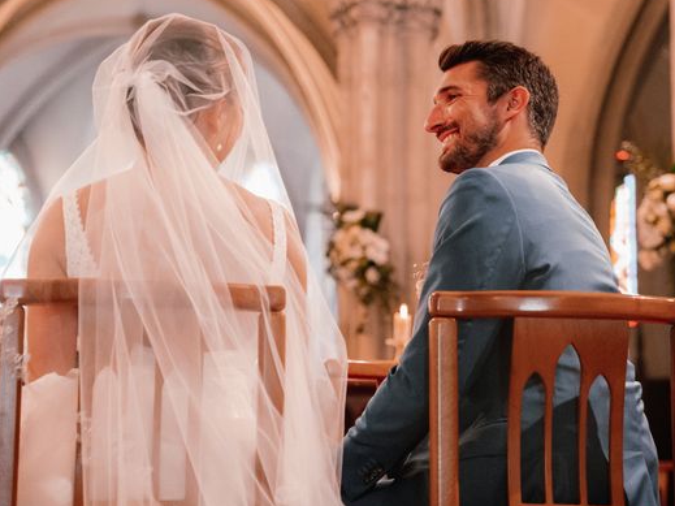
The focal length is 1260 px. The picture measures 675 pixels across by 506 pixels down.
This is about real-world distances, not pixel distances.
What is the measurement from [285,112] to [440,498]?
62.9 ft

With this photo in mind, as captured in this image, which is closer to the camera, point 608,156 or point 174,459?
point 174,459

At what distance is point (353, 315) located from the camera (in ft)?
37.8

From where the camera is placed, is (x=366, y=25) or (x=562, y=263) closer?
(x=562, y=263)

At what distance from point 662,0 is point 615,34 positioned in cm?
68

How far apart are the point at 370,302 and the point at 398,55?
8.17ft

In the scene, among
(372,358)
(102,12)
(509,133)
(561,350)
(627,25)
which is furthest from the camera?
(102,12)

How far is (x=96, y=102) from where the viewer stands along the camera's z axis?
131 inches

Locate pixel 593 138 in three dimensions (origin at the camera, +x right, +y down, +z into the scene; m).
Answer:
(3.00, -1.34, 14.77)

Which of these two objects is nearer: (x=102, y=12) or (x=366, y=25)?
(x=366, y=25)

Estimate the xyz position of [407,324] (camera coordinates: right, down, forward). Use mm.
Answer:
(378, 385, 6803)

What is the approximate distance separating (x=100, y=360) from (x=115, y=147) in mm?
686

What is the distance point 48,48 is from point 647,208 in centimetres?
1335

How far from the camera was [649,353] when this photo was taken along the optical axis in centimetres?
1369

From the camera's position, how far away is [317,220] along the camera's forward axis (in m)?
21.9

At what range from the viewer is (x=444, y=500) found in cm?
235

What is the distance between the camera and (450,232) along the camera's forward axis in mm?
2665

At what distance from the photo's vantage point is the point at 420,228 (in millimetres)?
11760

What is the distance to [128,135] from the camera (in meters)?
3.16

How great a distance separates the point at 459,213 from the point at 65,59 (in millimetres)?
19133

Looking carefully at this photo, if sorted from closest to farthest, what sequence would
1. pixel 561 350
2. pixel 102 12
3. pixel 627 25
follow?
pixel 561 350, pixel 627 25, pixel 102 12

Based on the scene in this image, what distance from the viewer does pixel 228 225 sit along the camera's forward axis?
3.03 meters

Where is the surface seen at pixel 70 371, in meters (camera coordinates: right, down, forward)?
(-0.60, 0.27, 2.84)
